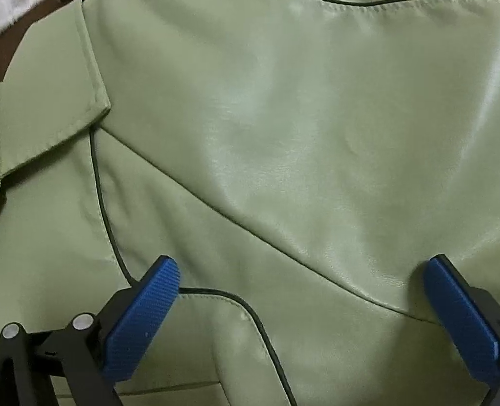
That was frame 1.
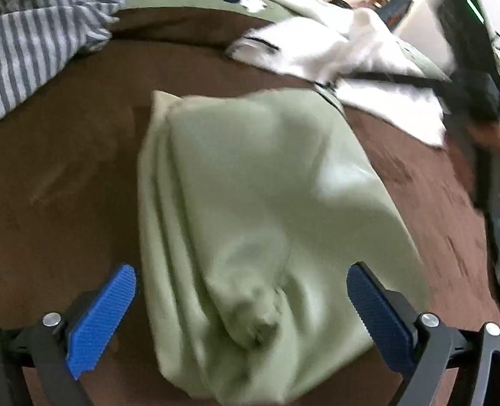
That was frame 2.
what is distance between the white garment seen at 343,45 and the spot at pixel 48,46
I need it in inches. 21
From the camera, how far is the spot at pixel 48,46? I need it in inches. 8
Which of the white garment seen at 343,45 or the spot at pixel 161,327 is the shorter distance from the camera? spot at pixel 161,327
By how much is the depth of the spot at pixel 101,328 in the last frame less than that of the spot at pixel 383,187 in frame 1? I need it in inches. 1
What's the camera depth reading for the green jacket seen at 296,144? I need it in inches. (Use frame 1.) 4
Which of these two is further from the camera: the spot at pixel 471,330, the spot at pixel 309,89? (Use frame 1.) spot at pixel 309,89
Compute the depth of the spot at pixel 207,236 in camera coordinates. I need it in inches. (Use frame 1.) 4
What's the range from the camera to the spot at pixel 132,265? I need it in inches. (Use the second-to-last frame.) 4
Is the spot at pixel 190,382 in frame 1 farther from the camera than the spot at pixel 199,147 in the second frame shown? No.
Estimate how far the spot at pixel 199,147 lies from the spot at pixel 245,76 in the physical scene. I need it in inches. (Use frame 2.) 10
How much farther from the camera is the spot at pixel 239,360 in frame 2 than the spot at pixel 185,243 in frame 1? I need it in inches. 2
